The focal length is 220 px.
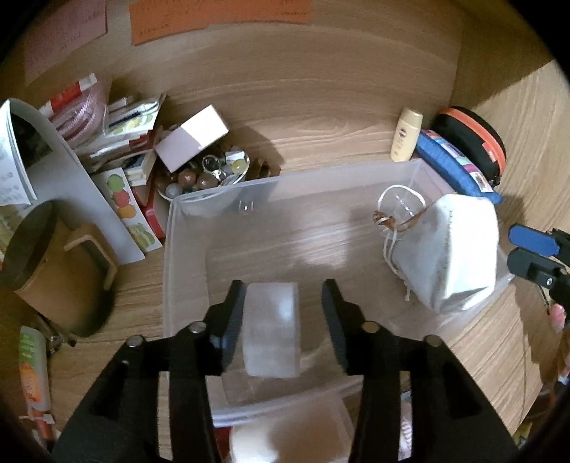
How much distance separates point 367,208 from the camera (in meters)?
0.26

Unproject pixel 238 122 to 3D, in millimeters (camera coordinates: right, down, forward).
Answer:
(-60, -139, 256)

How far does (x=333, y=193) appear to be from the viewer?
232 mm

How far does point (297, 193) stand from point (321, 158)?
0.472 feet

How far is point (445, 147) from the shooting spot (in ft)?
0.87

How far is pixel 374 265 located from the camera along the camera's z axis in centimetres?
20.8

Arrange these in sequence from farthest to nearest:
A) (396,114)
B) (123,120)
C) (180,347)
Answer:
(396,114), (123,120), (180,347)

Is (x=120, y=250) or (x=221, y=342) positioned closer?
(x=221, y=342)

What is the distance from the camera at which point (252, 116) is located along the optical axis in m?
0.26

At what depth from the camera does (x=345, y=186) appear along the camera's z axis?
220 mm

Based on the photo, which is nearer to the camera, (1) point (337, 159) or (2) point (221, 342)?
(2) point (221, 342)

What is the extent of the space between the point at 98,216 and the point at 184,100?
6.48 inches

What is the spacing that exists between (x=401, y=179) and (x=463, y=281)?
0.476 feet

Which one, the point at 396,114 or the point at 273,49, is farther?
the point at 396,114

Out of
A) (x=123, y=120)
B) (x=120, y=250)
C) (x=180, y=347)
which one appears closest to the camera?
(x=180, y=347)

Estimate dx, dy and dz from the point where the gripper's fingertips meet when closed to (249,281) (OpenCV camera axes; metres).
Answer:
(-0.033, 0.013, 0.067)

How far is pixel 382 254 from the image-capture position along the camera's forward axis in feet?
0.71

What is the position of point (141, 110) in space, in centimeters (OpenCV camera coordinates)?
(-13.1, -10.9, 14.7)

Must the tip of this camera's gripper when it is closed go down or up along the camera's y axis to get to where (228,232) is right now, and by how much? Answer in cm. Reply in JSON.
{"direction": "up", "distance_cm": 3.2}

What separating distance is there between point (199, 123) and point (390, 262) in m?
0.23

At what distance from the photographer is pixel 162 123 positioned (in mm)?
217

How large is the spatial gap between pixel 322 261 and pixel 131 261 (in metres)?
0.21

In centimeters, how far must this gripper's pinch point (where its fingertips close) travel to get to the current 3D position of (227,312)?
5.0

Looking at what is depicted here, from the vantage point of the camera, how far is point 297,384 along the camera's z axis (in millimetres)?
137

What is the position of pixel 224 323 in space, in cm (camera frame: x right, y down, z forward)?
(-2.4, 3.8, 8.0)

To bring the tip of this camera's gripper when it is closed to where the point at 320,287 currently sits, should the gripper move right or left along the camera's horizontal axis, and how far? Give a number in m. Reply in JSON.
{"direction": "right", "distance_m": 0.032}

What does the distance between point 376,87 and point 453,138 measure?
0.16 metres
